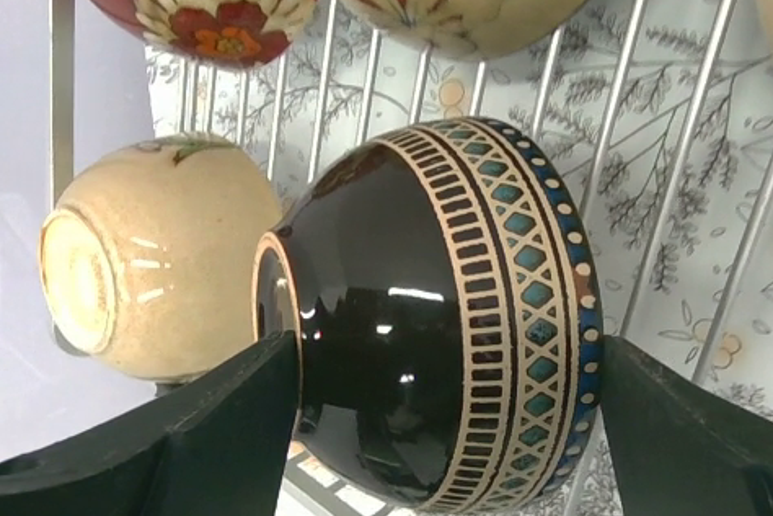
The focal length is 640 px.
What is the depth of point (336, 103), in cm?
30.3
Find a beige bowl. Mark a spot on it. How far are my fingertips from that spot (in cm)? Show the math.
Where the fingertips would meet: at (447, 349), depth ≈ 14.9 cm
Beige bowl: at (149, 240), depth ≈ 23.9 cm
Ahead = object depth − fingertip depth = 23.9 − 14.9 = 9.0 cm
Right of the fingertips ≈ -11.3 cm
Down from the fingertips ≈ -3.0 cm
Total distance = √(ahead² + right² + down²) = √(9.0² + (-11.3)² + (-3.0)²) = 14.8 cm
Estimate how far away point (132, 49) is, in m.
0.419
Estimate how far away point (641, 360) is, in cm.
12.5
